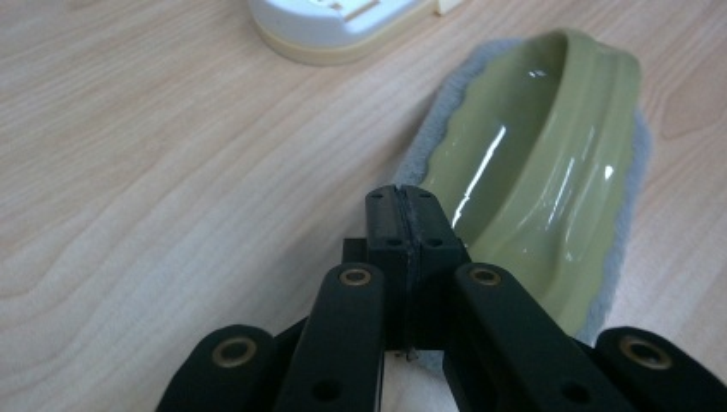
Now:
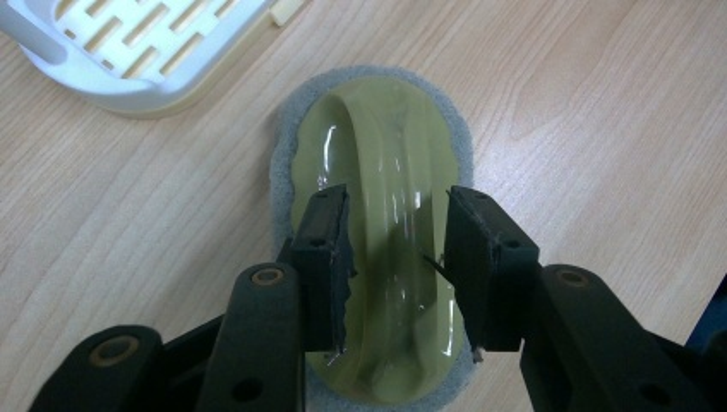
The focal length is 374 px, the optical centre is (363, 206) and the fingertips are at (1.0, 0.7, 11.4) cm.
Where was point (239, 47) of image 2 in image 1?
[407, 19]
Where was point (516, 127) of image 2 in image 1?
[668, 129]
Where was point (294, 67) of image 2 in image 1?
[449, 47]
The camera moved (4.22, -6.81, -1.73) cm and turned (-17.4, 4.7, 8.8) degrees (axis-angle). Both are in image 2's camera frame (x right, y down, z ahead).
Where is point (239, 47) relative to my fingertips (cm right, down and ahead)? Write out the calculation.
In image 1: (407, 19)
Lens distortion: small
Corrected for the turn = (407, 19) rotated by (17.4, -4.7, -8.8) degrees = (337, -157)
Parallax in y = -157 - 47 = -204 px
Pixels from centre = -157 - 206 = -363 px
Depth = (focal length * move down - pixels from centre * move ahead) / parallax = (374 * (-6.81) - (-363) * (-1.73)) / (-204) = (-2546.94 - 627.99) / (-204) = -3174.93 / (-204) = 15.6 cm
Right of the camera = (x - centre x) * depth / focal length = (239 - 363) * 15.6 / 374 = -5.2 cm
Down from the camera = (y - centre y) * depth / focal length = (47 - 206) * 15.6 / 374 = -6.6 cm
Offset = (right, down, depth) - fingertips = (-5.2, -6.6, 15.6) - (1.0, 0.7, 11.4) = (-6.2, -7.3, 4.2) cm
Between the fingers? no
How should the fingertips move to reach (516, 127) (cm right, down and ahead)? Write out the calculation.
In image 1: (668, 129)
Lens distortion: small
Corrected for the turn = (668, 129) rotated by (17.4, -4.7, -8.8) degrees = (631, -41)
Parallax in y = -41 - 127 = -168 px
Pixels from centre = -41 - 206 = -247 px
Depth = (focal length * move down - pixels from centre * move ahead) / parallax = (374 * (-6.81) - (-247) * (-1.73)) / (-168) = (-2546.94 - 427.31) / (-168) = -2974.25 / (-168) = 17.7 cm
Right of the camera = (x - centre x) * depth / focal length = (516 - 363) * 17.7 / 374 = 7.2 cm
Down from the camera = (y - centre y) * depth / focal length = (127 - 206) * 17.7 / 374 = -3.7 cm
Offset = (right, down, depth) - fingertips = (7.2, -3.7, 17.7) - (1.0, 0.7, 11.4) = (6.2, -4.4, 6.3) cm
Between the fingers? no
